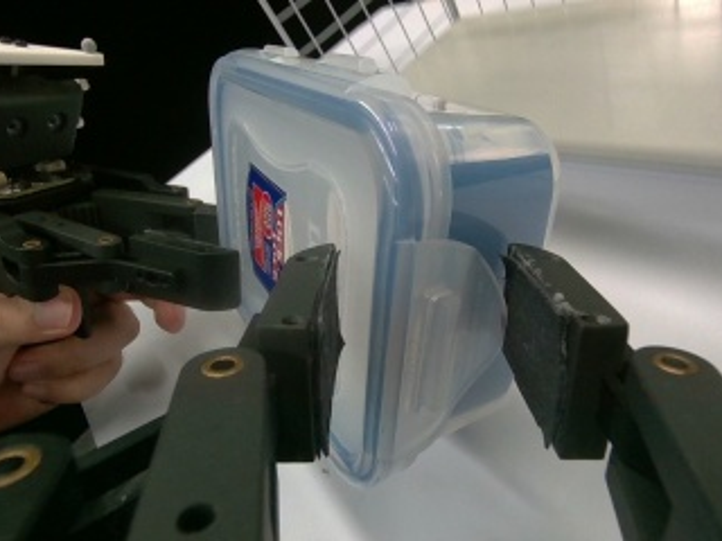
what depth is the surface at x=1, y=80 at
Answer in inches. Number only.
7.9

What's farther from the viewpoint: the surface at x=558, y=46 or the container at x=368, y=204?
surface at x=558, y=46

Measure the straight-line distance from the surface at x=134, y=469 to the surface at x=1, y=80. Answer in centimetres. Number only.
19.8

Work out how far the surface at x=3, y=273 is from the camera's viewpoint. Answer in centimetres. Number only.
17.7

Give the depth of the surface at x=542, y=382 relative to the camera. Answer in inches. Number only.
3.4

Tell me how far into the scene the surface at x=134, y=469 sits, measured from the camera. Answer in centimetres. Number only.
6.8

